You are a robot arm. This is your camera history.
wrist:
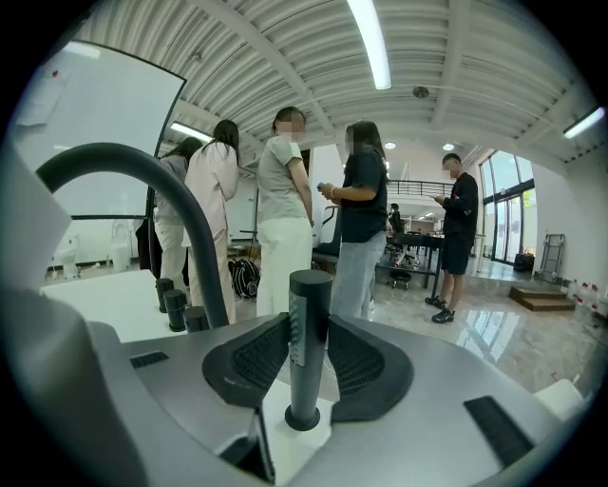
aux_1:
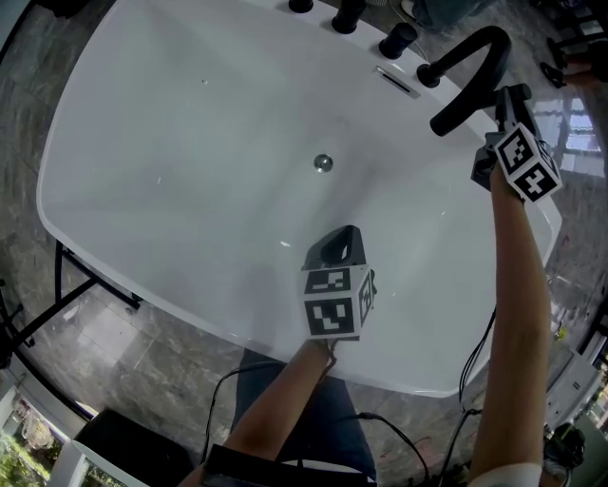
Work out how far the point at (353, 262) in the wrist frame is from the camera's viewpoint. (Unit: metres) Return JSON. {"estimate_m": 0.723}
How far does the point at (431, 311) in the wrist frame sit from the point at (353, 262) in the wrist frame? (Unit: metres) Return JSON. {"estimate_m": 1.434}
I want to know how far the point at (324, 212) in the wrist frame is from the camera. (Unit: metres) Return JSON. {"estimate_m": 3.174}
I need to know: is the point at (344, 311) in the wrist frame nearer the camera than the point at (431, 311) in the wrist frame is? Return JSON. {"estimate": true}
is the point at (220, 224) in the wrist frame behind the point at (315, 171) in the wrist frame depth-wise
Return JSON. {"estimate": false}
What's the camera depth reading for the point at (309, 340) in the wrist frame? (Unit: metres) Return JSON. {"estimate_m": 0.095}
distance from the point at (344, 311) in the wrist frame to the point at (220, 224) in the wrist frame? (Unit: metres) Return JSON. {"estimate_m": 0.862}
